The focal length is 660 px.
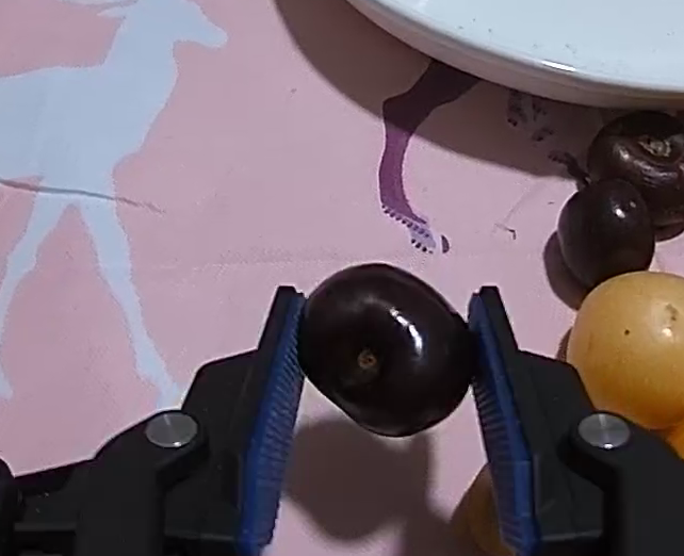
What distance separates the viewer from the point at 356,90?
0.759 ft

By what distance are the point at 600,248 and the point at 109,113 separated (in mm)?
170

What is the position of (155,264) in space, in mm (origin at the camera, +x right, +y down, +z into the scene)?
(-55, -3, 187)

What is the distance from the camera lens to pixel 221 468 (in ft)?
0.263

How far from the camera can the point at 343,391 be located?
0.360 feet

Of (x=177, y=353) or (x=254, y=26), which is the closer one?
(x=177, y=353)

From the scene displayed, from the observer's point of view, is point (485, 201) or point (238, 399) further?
point (485, 201)

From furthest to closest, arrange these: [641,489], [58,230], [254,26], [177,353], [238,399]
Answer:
1. [254,26]
2. [58,230]
3. [177,353]
4. [238,399]
5. [641,489]

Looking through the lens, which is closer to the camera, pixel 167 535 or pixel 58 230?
pixel 167 535

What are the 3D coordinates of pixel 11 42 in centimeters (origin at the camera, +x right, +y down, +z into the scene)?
(-14.3, -9.3, 24.0)

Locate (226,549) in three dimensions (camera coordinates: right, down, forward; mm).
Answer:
(-13, 31, 70)

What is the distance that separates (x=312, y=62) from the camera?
23.9 cm

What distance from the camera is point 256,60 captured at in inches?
9.40

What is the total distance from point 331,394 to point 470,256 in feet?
0.308

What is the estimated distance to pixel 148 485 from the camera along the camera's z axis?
2.89 inches

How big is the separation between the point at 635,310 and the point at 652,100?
8.5 cm

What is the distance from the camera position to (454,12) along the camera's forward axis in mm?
243

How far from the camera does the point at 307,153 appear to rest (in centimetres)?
21.4

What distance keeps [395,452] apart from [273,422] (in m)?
0.074

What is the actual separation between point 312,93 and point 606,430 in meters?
0.180

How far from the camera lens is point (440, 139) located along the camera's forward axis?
8.59 inches

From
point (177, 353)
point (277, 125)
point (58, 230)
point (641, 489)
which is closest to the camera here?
point (641, 489)

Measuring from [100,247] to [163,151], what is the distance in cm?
4.2
